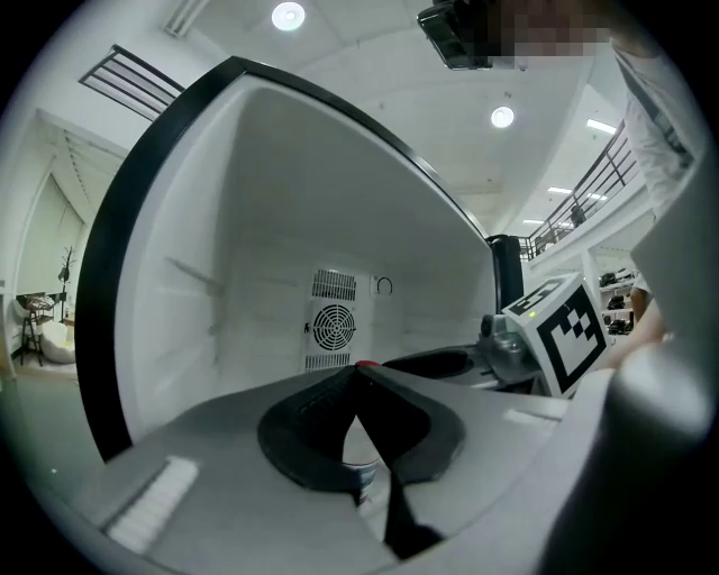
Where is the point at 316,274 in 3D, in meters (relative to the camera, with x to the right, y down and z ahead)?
(-0.066, -0.012, 0.287)

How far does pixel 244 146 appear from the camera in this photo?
8.6 cm

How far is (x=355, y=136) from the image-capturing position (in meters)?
0.095

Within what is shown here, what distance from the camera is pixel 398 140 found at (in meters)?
0.114

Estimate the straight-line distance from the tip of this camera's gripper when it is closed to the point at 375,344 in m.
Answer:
0.252

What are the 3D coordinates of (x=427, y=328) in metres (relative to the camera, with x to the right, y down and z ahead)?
(0.151, 0.098, 0.325)

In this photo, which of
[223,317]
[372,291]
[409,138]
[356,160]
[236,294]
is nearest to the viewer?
[356,160]

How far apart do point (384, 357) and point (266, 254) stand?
314mm

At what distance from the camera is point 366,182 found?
0.136 metres

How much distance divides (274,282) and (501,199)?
8484mm

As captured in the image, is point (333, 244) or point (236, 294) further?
point (333, 244)

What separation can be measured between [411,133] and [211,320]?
5.892m

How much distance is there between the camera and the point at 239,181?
0.383ft

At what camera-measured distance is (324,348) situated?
10.90 inches

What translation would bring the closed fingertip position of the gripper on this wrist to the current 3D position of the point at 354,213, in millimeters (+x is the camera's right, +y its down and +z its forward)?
(-8, -130, 72)

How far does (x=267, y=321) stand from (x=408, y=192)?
248 mm

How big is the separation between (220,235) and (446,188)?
22.2 centimetres

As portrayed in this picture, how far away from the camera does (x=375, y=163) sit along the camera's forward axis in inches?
4.57

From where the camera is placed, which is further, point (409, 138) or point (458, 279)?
point (409, 138)

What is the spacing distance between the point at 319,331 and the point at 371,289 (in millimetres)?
141

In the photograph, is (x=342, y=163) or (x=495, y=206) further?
(x=495, y=206)

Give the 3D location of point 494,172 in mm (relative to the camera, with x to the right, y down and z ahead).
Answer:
(4814, -3739, 4158)

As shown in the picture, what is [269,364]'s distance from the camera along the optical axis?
0.227 m

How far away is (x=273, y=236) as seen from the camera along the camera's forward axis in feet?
0.812

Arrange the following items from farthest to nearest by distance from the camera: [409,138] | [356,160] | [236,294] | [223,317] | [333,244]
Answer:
[409,138], [333,244], [236,294], [223,317], [356,160]

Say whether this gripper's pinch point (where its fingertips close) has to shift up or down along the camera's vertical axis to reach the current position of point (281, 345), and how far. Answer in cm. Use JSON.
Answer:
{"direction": "down", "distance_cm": 4.6}

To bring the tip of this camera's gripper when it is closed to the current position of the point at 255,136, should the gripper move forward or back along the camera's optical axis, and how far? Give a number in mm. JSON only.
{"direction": "back", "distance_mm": 27}
